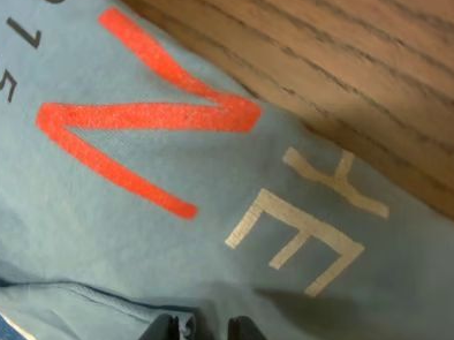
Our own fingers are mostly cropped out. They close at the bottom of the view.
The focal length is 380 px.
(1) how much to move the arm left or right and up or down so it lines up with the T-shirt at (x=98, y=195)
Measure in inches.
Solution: Lining up the fingers on the T-shirt means moving them 1.2 inches left and 1.0 inches up.
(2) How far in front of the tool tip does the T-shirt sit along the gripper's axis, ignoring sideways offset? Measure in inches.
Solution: Depth-wise, along the approach, the T-shirt lies in front of the fingers by 1.2 inches.
